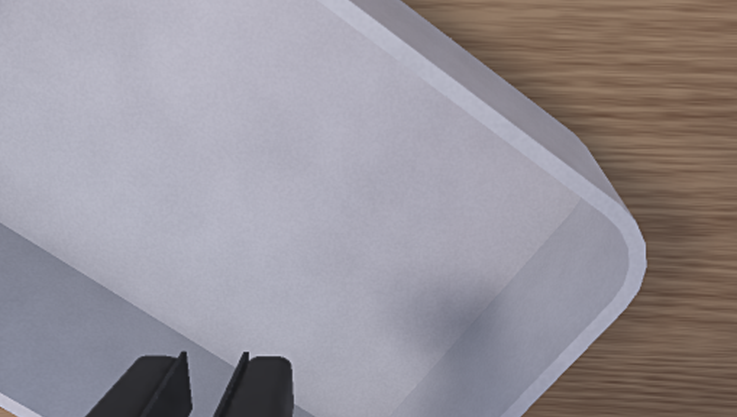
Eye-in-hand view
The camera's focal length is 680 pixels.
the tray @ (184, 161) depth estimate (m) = 0.18
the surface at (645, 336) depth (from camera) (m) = 0.18
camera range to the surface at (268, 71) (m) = 0.17
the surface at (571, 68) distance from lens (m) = 0.16
